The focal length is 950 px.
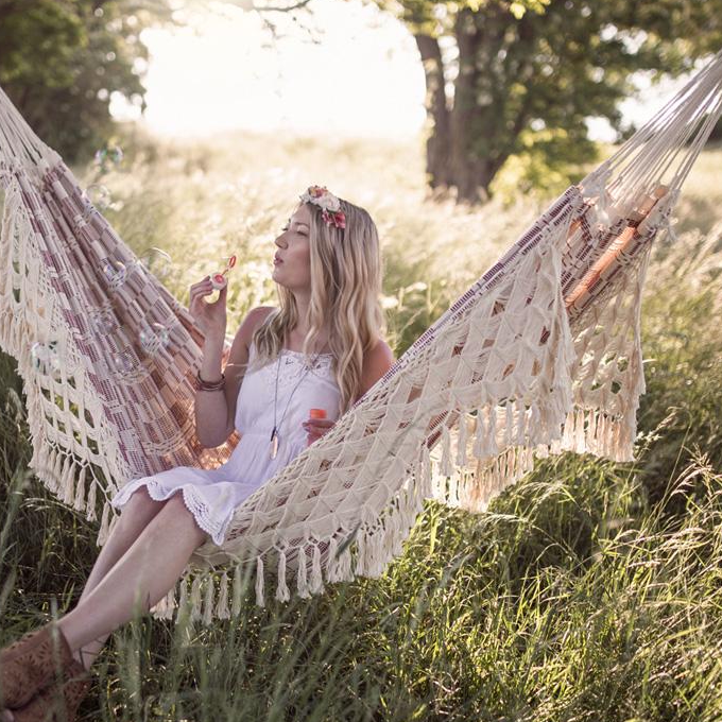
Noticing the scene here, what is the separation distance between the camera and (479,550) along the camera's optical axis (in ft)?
7.41

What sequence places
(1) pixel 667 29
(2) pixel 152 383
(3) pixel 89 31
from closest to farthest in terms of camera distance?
(2) pixel 152 383 < (1) pixel 667 29 < (3) pixel 89 31

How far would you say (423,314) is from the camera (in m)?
3.44

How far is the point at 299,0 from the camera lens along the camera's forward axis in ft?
11.8

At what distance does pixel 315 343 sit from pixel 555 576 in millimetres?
781

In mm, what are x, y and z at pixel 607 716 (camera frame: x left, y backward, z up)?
(-448, -1714, -644)

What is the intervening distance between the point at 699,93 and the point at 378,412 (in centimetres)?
94

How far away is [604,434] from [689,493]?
0.56 metres

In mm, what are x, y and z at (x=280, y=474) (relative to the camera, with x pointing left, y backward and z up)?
(154, -1812, -217)

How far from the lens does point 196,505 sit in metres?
1.79

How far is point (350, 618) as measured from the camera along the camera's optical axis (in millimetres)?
1959

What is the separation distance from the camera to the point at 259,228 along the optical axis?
139 inches

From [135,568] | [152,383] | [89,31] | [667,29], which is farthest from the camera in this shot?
[89,31]

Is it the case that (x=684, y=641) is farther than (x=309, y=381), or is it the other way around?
(x=309, y=381)

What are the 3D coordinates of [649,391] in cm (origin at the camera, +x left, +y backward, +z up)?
(-89, -295, -9)

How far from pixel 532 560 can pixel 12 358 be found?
152 centimetres

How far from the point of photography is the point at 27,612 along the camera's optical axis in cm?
198

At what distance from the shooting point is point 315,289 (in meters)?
2.25

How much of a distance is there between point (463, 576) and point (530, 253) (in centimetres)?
76

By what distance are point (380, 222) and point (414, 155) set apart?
35.1 ft

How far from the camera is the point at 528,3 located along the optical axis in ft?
10.4

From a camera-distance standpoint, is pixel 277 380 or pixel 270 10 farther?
pixel 270 10

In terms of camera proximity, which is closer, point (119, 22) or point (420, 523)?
point (420, 523)
